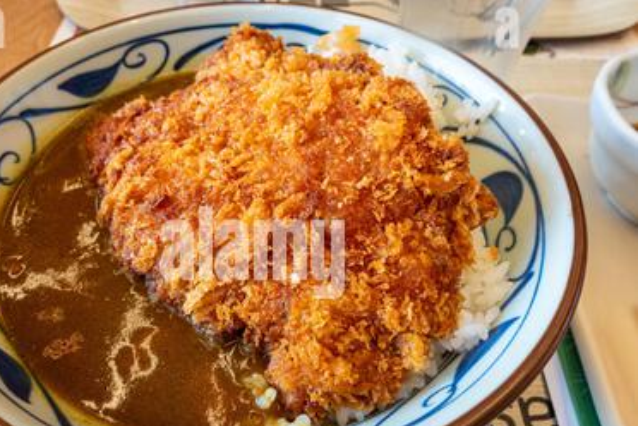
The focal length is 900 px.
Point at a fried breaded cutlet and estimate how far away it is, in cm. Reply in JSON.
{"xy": [300, 174], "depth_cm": 31.2}
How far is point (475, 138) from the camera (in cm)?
35.2
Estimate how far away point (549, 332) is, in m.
0.28
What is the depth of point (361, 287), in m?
0.29
